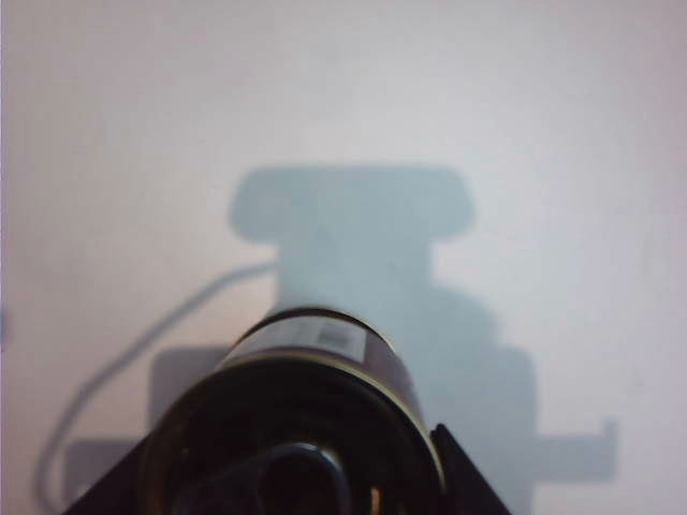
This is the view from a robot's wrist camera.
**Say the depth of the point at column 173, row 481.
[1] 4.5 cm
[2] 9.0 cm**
2

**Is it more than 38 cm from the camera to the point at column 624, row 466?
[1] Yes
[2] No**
2

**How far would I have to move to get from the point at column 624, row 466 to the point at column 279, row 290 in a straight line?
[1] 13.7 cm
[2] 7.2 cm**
1

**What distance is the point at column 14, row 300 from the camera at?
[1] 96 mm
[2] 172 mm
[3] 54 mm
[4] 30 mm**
2

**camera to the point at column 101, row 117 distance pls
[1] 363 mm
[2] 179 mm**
2

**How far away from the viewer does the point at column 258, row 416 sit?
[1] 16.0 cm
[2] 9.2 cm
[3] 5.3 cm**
2

